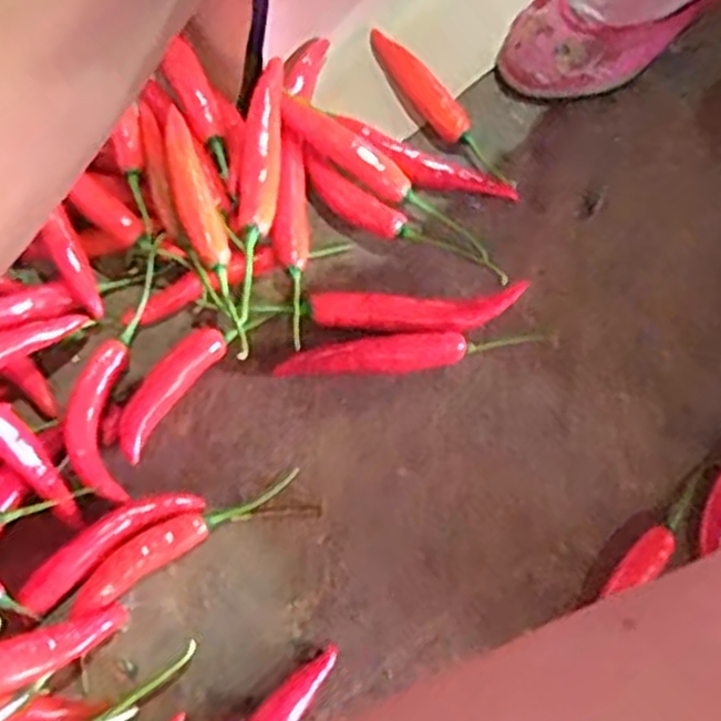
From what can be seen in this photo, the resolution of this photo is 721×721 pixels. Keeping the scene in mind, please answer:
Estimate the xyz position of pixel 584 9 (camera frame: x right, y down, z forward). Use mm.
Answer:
(156, -245, 586)

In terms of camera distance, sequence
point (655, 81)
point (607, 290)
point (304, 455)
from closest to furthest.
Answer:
1. point (304, 455)
2. point (607, 290)
3. point (655, 81)

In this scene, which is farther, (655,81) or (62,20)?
(655,81)

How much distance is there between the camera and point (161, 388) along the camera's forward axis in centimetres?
50.2

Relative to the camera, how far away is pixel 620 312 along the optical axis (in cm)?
55.0

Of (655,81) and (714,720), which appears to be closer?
(714,720)

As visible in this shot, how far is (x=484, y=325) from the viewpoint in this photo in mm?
520

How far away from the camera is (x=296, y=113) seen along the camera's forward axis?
0.557 metres

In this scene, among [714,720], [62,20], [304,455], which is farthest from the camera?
[304,455]

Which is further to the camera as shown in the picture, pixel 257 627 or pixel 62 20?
pixel 257 627

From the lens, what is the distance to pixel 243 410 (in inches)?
20.20

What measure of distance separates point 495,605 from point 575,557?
53 mm

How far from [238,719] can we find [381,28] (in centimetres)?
48.7

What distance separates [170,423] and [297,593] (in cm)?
12.7

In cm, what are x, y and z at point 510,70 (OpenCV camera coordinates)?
(10.7, -20.7, 59.9)

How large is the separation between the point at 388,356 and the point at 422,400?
0.114ft

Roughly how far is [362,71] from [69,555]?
1.305 feet

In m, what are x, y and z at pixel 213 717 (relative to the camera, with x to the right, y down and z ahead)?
(-0.075, 0.182, 0.433)

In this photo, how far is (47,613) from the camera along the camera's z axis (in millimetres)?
455

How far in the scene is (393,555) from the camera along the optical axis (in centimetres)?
47.1

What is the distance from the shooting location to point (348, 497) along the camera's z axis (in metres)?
0.486

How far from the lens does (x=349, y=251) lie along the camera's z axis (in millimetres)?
559

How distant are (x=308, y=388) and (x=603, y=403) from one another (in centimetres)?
18.1
